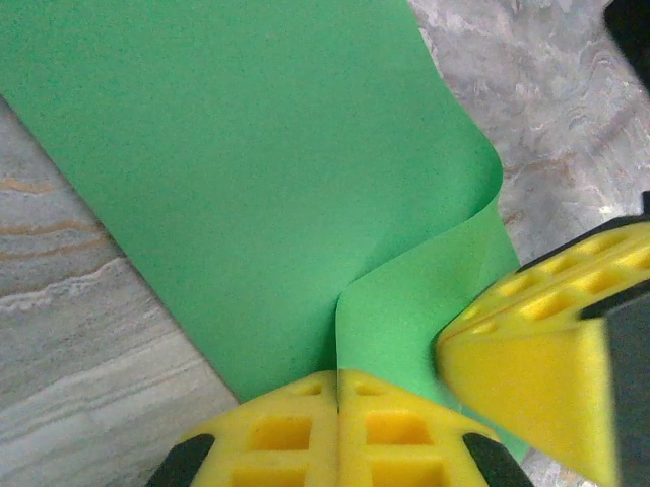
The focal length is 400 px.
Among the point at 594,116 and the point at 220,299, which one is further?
the point at 594,116

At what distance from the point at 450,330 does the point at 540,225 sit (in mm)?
68

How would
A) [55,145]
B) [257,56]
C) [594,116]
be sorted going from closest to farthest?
1. [55,145]
2. [257,56]
3. [594,116]

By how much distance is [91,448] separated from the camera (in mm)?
68

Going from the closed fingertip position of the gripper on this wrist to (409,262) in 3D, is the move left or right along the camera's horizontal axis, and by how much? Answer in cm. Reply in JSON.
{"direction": "right", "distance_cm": 2.0}

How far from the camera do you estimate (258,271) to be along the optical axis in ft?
0.282

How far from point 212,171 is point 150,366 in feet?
0.129

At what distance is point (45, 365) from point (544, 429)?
0.097 meters

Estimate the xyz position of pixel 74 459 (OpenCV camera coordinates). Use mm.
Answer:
(-44, 37, 67)

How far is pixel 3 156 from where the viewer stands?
0.205 ft

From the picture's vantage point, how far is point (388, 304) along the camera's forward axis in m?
0.104

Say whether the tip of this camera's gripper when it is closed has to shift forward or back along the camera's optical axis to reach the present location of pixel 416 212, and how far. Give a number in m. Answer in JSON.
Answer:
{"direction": "forward", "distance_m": 0.019}

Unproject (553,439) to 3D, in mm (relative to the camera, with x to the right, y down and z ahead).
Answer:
(47, 41, 83)

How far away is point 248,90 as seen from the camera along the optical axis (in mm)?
85

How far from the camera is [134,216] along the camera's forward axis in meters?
0.073

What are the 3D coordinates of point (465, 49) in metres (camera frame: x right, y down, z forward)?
(0.043, -0.062, 0.125)

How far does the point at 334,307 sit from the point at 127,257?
0.047 metres

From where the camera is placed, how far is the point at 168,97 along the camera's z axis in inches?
3.01

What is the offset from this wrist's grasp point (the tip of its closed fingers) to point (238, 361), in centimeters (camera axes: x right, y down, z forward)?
(-2.0, -1.0, -1.0)

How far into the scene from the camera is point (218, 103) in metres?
0.082

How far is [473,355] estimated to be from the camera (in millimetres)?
95

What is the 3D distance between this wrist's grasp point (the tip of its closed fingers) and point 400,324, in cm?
2.5

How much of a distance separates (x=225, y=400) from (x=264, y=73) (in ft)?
0.231

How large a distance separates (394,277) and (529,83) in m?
0.097

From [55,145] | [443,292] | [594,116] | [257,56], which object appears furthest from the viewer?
[594,116]

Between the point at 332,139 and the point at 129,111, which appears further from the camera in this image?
the point at 332,139

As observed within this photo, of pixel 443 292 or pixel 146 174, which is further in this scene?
pixel 443 292
